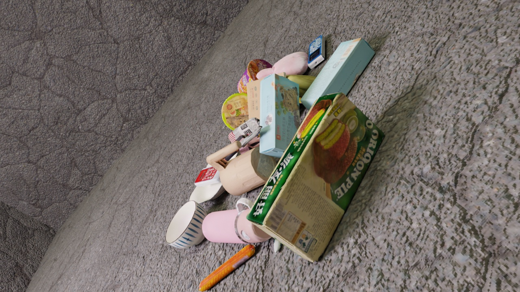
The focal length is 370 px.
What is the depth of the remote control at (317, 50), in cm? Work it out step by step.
Opposite edges: (321, 35), (311, 69)
Physical size across the line of sight ≈ 9.7 cm
Size in the image = √((321 − 311)² + (69 − 35)²) = 35 px
Depth = focal length × physical size ÷ size in the image = 370 × 9.7 ÷ 35 = 102.5 cm
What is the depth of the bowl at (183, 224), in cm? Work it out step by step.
Opposite edges: (187, 202), (187, 247)
Physical size across the line of sight ≈ 11.1 cm
Size in the image = 247 − 202 = 45 px
Depth = focal length × physical size ÷ size in the image = 370 × 11.1 ÷ 45 = 91.3 cm
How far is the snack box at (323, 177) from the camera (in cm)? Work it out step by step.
Opposite edges: (359, 108), (279, 241)
Physical size across the line of sight ≈ 24.0 cm
Size in the image = √((359 − 279)² + (241 − 108)²) = 155 px
Depth = focal length × physical size ÷ size in the image = 370 × 24.0 ÷ 155 = 57.3 cm
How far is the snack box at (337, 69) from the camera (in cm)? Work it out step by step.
Opposite edges: (360, 38), (309, 108)
Physical size across the line of sight ≈ 18.8 cm
Size in the image = √((360 − 309)² + (108 − 38)²) = 87 px
Depth = focal length × physical size ÷ size in the image = 370 × 18.8 ÷ 87 = 80.0 cm
